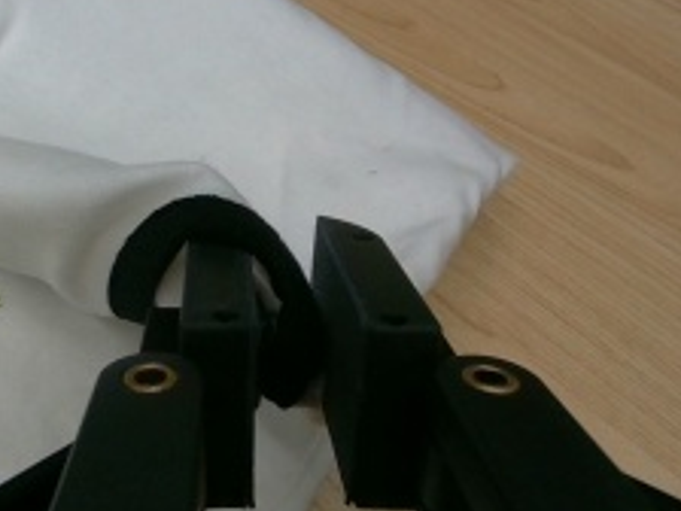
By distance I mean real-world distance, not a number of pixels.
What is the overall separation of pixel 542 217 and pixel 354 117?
78mm

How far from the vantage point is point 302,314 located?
9.3 centimetres

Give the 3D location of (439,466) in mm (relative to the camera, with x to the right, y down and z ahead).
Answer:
(10, 23, 77)

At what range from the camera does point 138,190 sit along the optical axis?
10.8cm

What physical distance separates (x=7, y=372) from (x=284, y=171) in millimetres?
82

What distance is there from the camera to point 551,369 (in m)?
0.190

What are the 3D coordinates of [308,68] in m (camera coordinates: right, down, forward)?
(-0.009, -0.051, 0.179)

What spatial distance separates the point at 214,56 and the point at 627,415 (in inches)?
5.69

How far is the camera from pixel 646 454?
0.184 metres

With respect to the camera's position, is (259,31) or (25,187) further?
(259,31)

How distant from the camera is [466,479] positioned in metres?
0.066

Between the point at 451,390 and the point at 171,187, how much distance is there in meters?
0.059

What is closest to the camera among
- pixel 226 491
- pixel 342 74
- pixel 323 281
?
pixel 226 491

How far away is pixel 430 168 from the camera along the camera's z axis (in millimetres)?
181

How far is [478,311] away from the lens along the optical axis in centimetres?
19.4

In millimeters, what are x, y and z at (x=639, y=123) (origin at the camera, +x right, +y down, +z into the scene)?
(106, -48, 261)

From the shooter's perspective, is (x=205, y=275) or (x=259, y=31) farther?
(x=259, y=31)

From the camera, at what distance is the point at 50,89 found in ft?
0.539

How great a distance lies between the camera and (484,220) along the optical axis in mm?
213

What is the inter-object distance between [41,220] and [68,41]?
84mm

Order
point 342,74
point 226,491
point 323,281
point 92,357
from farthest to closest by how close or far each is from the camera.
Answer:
point 342,74, point 92,357, point 323,281, point 226,491

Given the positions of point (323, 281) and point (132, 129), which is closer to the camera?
point (323, 281)

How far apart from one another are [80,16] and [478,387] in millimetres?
158
